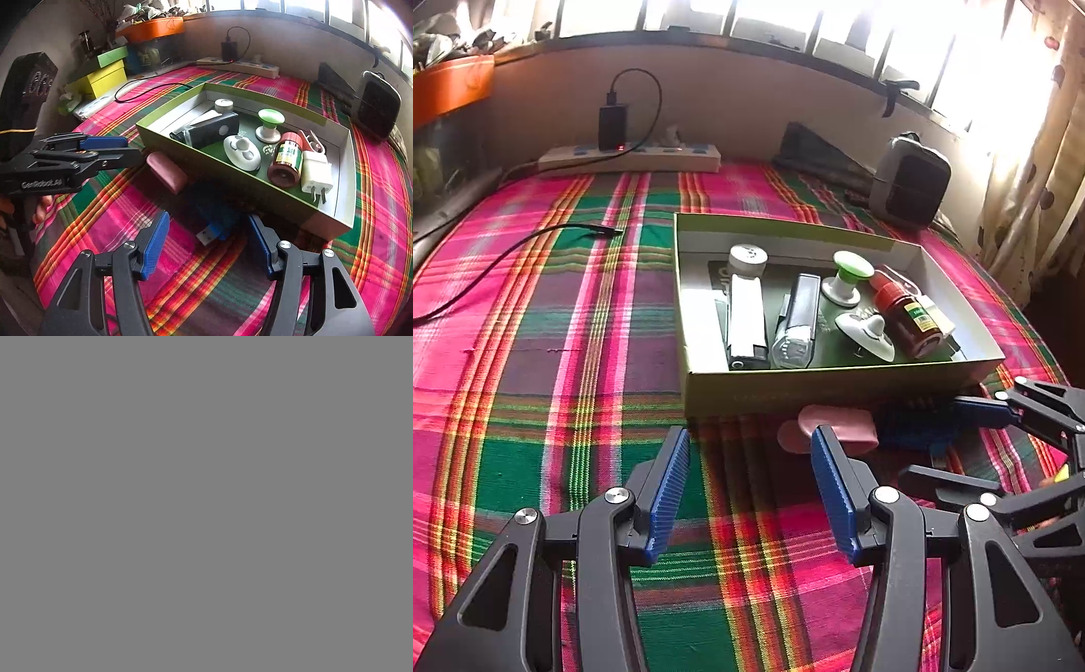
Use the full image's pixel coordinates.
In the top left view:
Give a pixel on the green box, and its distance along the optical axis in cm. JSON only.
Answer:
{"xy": [258, 180], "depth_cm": 11.0}

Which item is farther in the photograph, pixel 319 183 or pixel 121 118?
pixel 121 118

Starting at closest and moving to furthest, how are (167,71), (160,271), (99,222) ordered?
1. (160,271)
2. (99,222)
3. (167,71)

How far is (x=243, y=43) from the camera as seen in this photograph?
38.9 cm

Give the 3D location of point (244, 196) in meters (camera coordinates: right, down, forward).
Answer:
(0.034, 0.020, 0.133)

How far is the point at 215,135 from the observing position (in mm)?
178

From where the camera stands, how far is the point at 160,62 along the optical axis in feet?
1.595

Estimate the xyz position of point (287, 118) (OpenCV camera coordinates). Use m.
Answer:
(0.117, -0.079, 0.196)

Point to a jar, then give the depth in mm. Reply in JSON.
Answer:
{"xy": [285, 161], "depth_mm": 123}

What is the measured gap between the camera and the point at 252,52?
0.401 meters

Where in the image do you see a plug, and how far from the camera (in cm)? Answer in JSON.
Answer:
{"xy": [316, 173], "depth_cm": 12.4}

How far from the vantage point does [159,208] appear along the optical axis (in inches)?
5.61

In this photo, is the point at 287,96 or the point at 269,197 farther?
the point at 287,96

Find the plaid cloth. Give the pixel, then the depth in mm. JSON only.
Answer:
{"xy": [129, 219], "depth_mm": 136}

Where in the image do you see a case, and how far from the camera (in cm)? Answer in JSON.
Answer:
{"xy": [167, 169], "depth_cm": 14.2}

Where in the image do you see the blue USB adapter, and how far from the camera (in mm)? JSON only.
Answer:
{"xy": [215, 227], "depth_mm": 121}

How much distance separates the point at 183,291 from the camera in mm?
95

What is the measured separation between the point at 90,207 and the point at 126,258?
0.126 meters

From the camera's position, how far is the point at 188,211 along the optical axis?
0.456ft

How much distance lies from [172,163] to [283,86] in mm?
341

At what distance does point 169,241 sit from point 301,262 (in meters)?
0.101

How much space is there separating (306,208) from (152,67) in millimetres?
641

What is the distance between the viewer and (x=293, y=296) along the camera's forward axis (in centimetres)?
4.0
